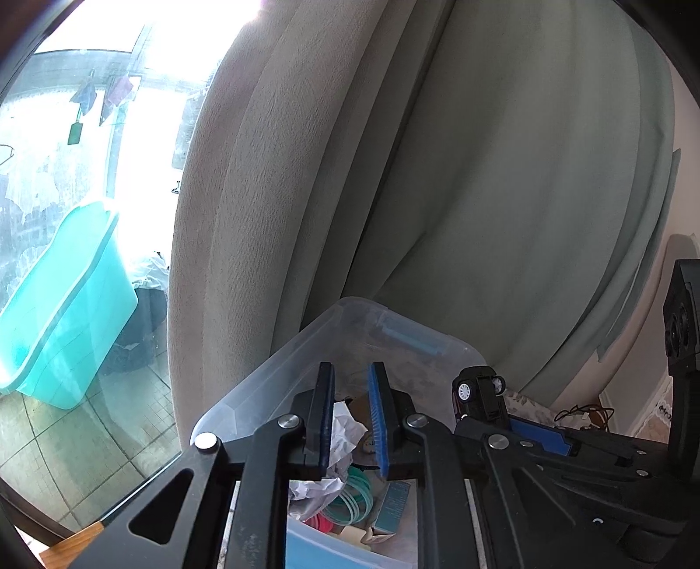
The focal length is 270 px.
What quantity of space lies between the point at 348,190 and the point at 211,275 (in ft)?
1.014

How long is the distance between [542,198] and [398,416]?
46.9cm

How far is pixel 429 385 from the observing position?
36.1cm

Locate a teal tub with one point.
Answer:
[61,307]

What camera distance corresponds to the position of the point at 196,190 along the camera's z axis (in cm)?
15.5

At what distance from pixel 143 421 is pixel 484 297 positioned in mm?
1039

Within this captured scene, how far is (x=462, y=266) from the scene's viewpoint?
0.454 meters

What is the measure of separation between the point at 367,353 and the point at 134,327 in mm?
987

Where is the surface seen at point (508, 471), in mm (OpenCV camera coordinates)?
(40, 42, 48)

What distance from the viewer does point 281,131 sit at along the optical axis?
0.147 m

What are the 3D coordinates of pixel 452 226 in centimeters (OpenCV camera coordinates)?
(17.8, -12.9, 42.7)

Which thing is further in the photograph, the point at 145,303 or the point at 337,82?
the point at 145,303

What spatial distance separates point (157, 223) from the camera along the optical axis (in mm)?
954

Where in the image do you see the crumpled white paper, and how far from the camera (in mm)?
(346, 433), 176 mm

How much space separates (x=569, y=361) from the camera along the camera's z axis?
435 millimetres

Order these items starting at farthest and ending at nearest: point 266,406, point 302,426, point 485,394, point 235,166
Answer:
point 266,406
point 235,166
point 485,394
point 302,426

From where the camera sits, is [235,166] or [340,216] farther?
[340,216]

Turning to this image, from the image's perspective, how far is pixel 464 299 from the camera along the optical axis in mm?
477

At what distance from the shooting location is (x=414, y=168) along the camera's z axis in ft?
1.364
